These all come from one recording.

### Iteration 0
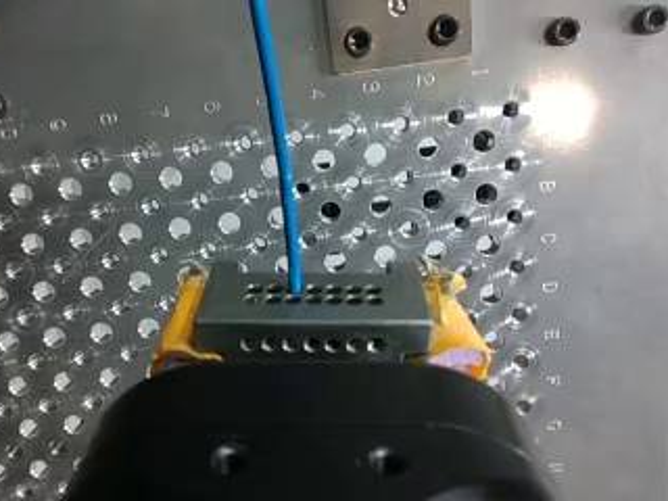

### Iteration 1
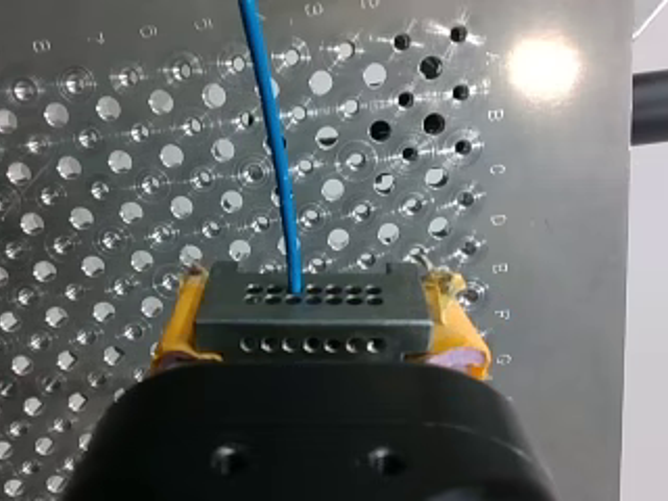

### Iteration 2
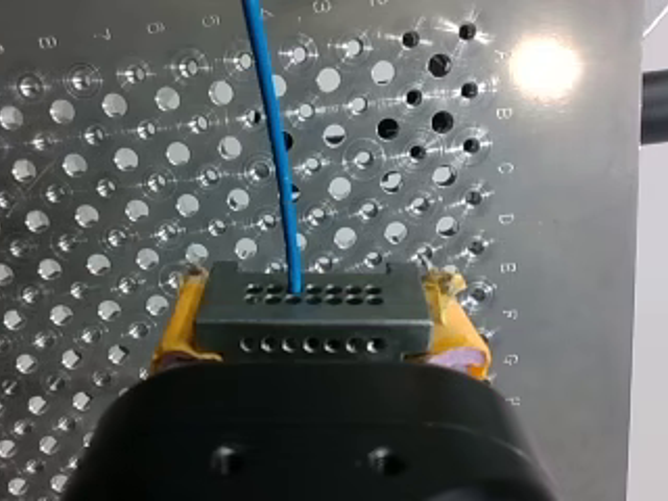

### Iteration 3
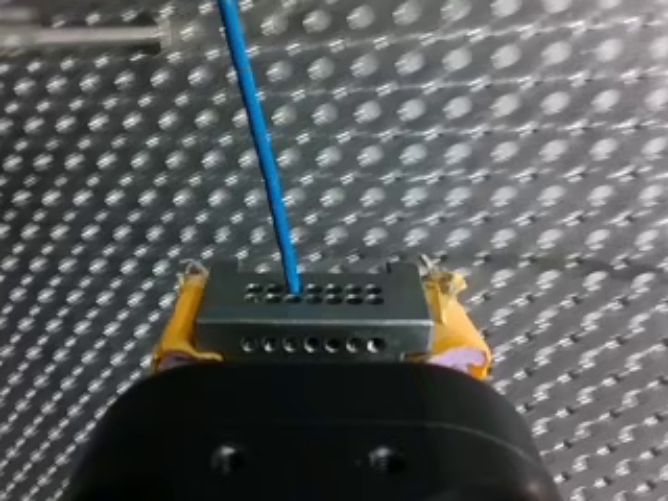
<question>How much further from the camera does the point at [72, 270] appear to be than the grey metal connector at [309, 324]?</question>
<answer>25.0 cm</answer>
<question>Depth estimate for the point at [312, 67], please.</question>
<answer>28.9 cm</answer>
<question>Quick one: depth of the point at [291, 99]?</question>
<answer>29.6 cm</answer>
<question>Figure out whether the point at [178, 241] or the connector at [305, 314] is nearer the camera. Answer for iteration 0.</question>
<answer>The connector at [305, 314]</answer>
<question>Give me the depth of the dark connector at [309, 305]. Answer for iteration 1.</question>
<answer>11.4 cm</answer>
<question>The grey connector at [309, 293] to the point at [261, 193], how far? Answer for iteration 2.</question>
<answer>13.8 cm</answer>
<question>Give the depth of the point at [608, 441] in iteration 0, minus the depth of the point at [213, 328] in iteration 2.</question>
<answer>17.7 cm</answer>
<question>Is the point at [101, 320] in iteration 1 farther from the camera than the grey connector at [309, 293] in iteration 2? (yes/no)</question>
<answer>Yes</answer>
